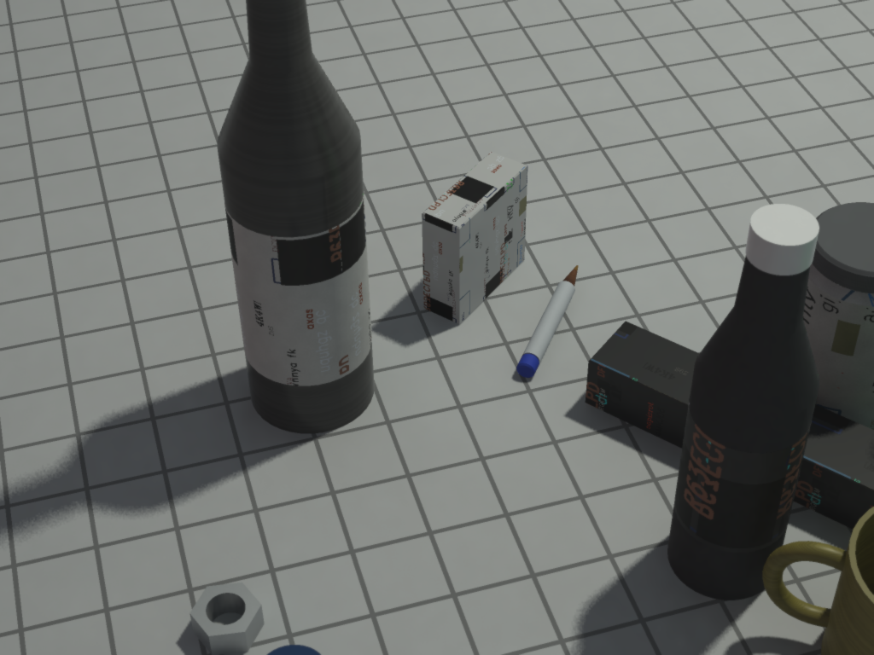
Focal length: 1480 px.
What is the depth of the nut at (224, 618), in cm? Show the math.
Physical size ≈ 3.6 cm
Edges: (192, 623), (262, 614)
Apparent size = sqrt((262 - 192)^2 + (623 - 614)^2) = 71 px
Distance from the camera = focal length * physical size / apparent size = 1480 * 3.6 / 71 = 75.0 cm
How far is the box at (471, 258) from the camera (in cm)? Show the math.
Physical size ≈ 9.4 cm
Edges: (470, 312), (475, 165)
Apparent size = sqrt((475 - 470)^2 + (312 - 165)^2) = 147 px
Distance from the camera = focal length * physical size / apparent size = 1480 * 9.4 / 147 = 94.6 cm
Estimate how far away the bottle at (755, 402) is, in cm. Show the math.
Physical size ≈ 5.8 cm
Edges: (692, 388), (812, 415)
Apparent size = sqrt((812 - 692)^2 + (415 - 388)^2) = 123 px
Distance from the camera = focal length * physical size / apparent size = 1480 * 5.8 / 123 = 69.8 cm
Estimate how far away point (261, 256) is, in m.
0.795
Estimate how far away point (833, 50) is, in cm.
119.1
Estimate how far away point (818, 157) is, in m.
1.083
